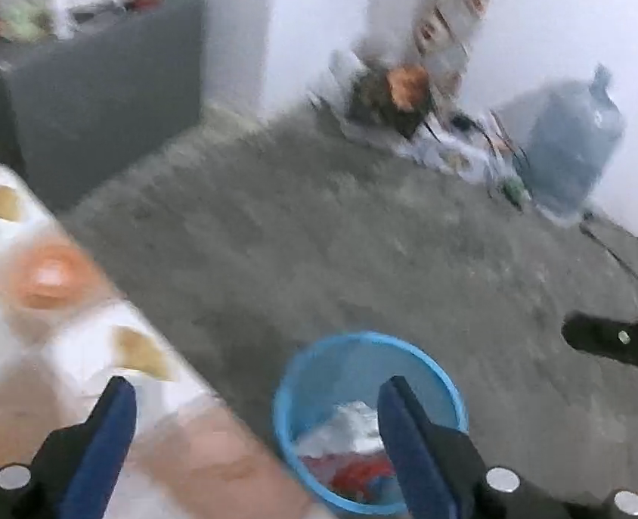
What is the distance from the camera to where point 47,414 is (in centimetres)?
23.3

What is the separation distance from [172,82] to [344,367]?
32.02 inches

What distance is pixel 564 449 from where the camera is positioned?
2.643ft

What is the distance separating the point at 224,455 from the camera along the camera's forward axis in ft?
0.83

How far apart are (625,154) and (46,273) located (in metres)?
1.59

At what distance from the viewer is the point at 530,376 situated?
35.85 inches

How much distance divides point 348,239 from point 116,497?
0.89 m

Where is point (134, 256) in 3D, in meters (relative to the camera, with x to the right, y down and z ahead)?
(-0.379, -0.009, 0.914)

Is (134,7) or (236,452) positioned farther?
(134,7)

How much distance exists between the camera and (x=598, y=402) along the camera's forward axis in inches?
35.33

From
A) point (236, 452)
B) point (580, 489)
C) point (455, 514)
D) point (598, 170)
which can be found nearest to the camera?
point (455, 514)

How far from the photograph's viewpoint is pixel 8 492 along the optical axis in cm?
5.9

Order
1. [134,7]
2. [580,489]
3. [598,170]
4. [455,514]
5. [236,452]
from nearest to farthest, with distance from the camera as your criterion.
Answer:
[455,514] → [236,452] → [580,489] → [134,7] → [598,170]

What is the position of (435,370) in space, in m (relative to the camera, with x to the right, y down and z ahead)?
(0.163, 0.149, 0.617)

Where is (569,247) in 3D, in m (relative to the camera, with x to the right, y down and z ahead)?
(0.747, -0.039, 1.244)

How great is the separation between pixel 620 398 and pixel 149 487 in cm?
109.8

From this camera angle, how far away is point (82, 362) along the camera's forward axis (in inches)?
10.32

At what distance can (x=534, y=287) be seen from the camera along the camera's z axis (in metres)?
1.10

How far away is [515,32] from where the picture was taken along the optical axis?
48.26 inches

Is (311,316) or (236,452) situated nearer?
(236,452)

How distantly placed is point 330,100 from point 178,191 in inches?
25.12

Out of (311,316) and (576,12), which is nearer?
(311,316)

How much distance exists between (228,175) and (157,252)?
0.31m
